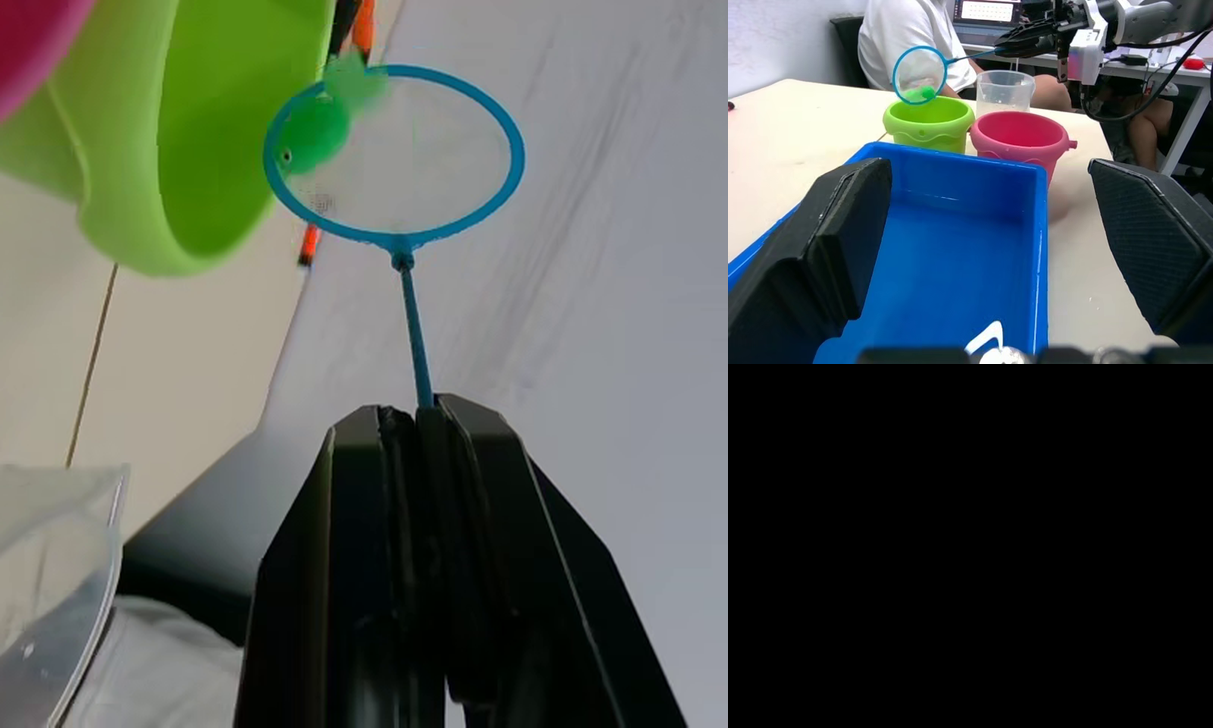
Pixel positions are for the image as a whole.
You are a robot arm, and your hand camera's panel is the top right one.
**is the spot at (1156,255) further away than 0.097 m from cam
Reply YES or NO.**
NO

